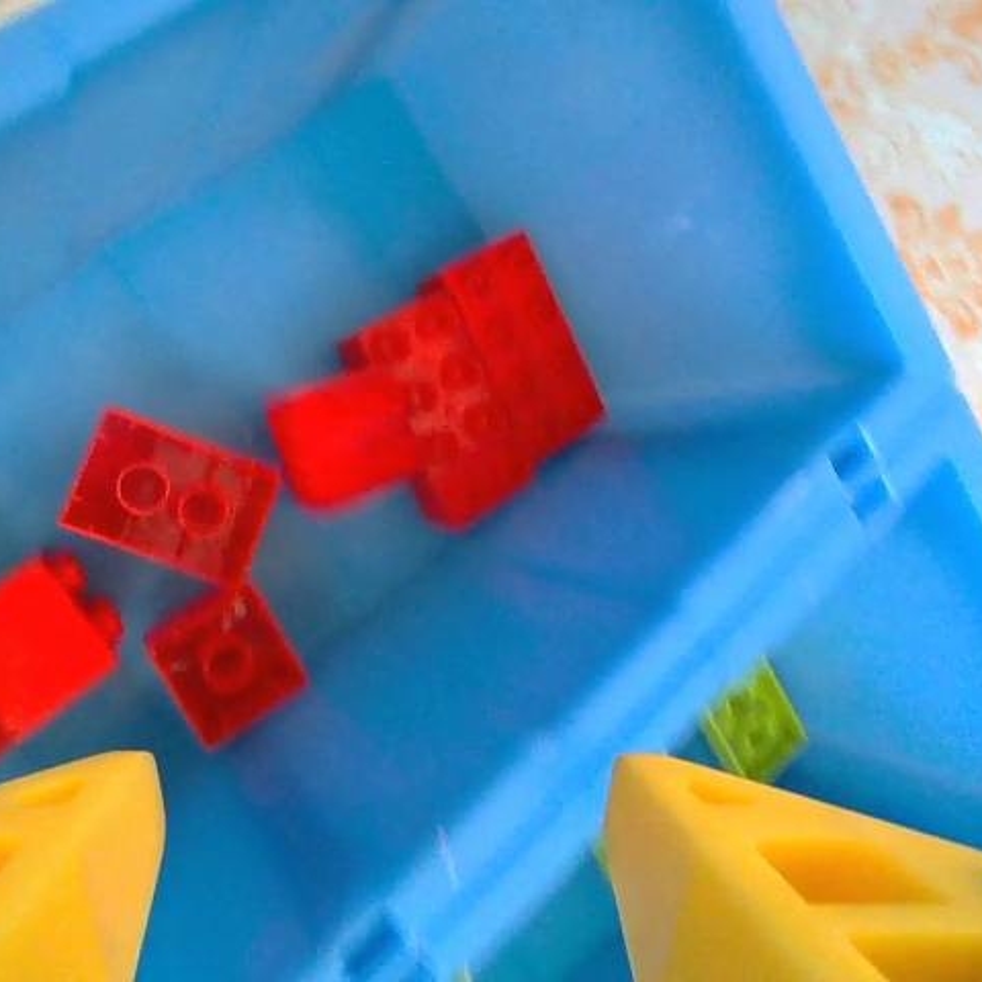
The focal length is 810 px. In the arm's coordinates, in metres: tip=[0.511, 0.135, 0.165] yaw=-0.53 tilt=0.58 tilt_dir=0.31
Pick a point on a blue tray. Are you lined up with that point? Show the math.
Blue tray: pixel (140, 205)
Going straight down, the gripper lands at: (193, 616)
Error right in the image ≈ -0.011 m
Error up in the image ≈ 0.105 m
Image right, in the arm's axes = (cos(yaw), sin(yaw)) = (cos(-0.53), sin(-0.53)) = (0.863, -0.506)
Image up, in the arm's axes = (-sin(yaw), cos(yaw)) = (0.506, 0.863)
Move = error right × image right + error up × image up = -0.011 × (0.863, -0.506) + 0.105 × (0.506, 0.863) = (0.044, 0.096) m
Target = tip + move = (0.511, 0.135) + (0.044, 0.096) = (0.555, 0.231) m
Length of the move = √(0.044² + 0.096²) = 0.106 m
Lined up (within 0.02 m)? 0.106 ≥ 0.02, so no
